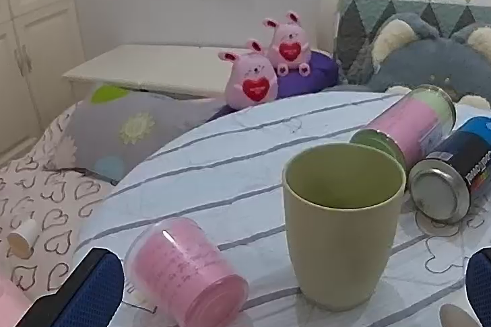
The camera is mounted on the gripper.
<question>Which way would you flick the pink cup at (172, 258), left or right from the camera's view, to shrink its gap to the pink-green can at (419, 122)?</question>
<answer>Right</answer>
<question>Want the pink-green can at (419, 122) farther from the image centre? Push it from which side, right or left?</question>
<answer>Left</answer>
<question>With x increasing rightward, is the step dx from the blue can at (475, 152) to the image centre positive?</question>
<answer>No</answer>
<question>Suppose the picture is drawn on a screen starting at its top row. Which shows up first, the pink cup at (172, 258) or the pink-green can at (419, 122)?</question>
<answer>The pink-green can</answer>
